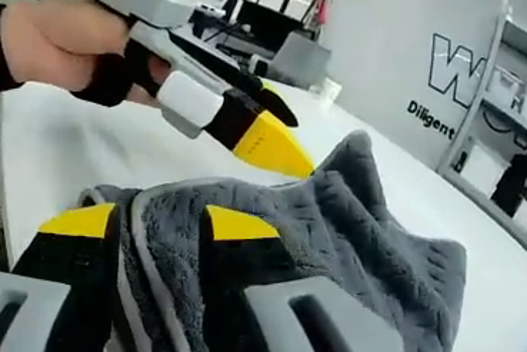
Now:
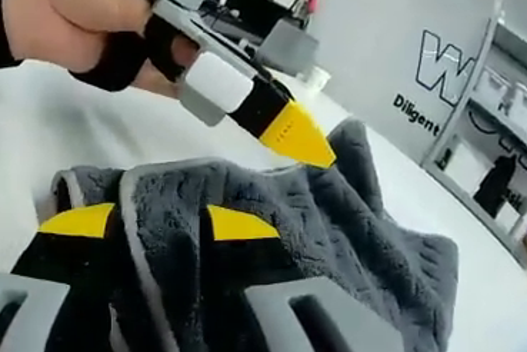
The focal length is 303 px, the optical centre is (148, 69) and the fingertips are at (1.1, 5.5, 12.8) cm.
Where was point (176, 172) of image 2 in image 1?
[188, 190]
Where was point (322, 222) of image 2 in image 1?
[327, 231]
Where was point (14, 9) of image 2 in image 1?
[11, 38]
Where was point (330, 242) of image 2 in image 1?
[335, 250]
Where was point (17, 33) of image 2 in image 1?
[16, 59]
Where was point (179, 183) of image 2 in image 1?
[190, 201]
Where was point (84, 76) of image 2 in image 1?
[82, 94]
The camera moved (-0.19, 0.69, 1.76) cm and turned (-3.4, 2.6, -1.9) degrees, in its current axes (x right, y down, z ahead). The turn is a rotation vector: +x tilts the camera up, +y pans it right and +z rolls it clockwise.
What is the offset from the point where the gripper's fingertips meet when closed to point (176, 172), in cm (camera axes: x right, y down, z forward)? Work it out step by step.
Match in image 1: (188, 190)
Lens distortion: small
With the camera's turn undone = (188, 190) rotated by (3.4, -2.6, 1.9) degrees = (170, 170)
Parallax in x = 170 − 176 = -6 px, too small to triangulate
Estimated depth ≈ 16.5 cm
Right of the camera ≈ 1.6 cm
Down from the camera ≈ 5.8 cm
Offset = (right, down, depth) − fingertips = (1.6, 5.8, 16.5) − (1.1, 5.5, 12.8) = (0.5, 0.3, 3.7) cm
Between the fingers? no
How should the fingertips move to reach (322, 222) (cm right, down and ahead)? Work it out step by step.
Match in image 1: (327, 231)
Lens distortion: too large to triangulate
Estimated depth ≈ 17.1 cm
Right of the camera ≈ 12.5 cm
Down from the camera ≈ 11.0 cm
Offset = (right, down, depth) − fingertips = (12.5, 11.0, 17.1) − (1.1, 5.5, 12.8) = (11.4, 5.5, 4.3) cm
Between the fingers? no
